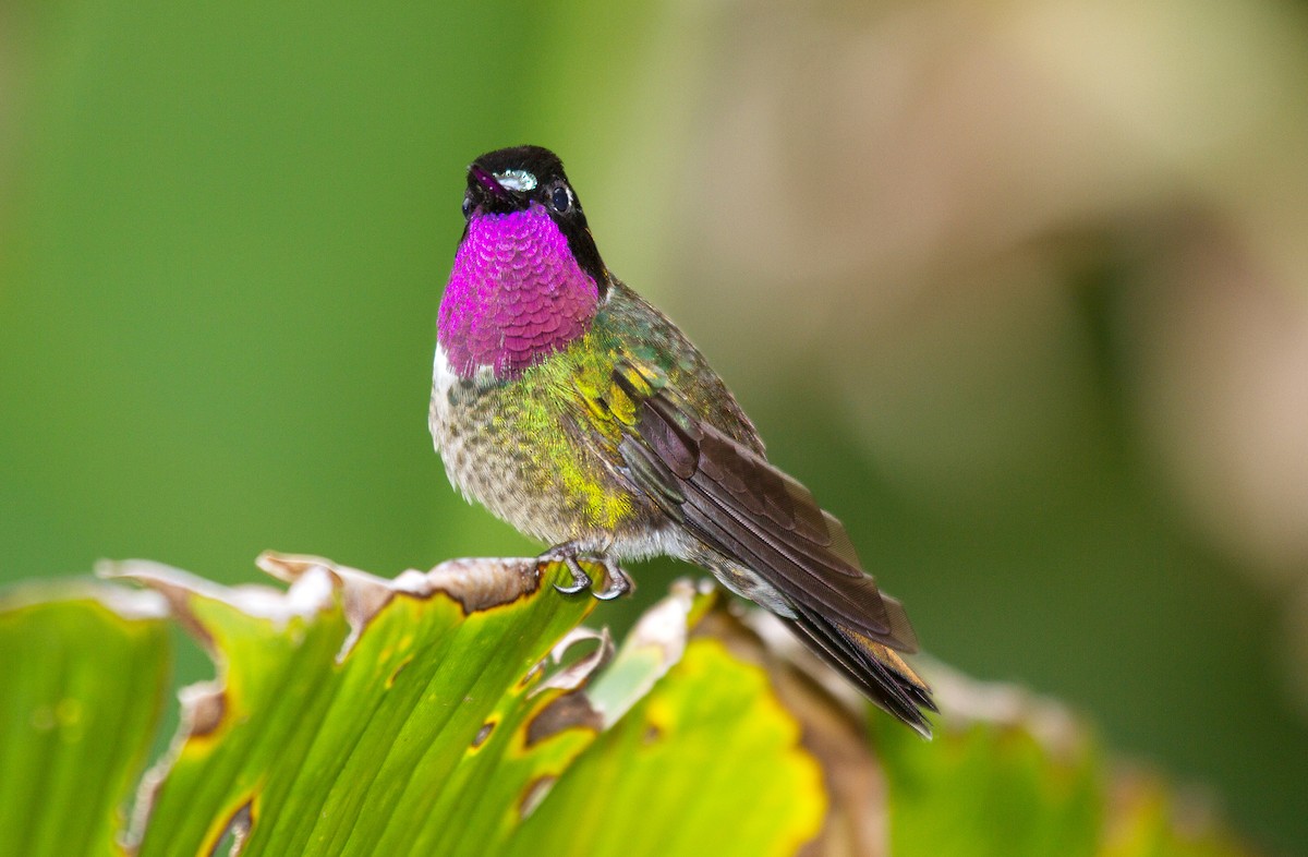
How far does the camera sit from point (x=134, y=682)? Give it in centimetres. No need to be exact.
Around 19 centimetres.
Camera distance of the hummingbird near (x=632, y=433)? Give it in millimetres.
Around 265 millimetres.
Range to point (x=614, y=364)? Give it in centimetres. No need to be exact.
Around 27 centimetres.
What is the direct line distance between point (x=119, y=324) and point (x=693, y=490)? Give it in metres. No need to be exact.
Around 0.11 metres.
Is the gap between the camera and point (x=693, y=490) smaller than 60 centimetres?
Yes.
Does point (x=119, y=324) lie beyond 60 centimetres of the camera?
No.
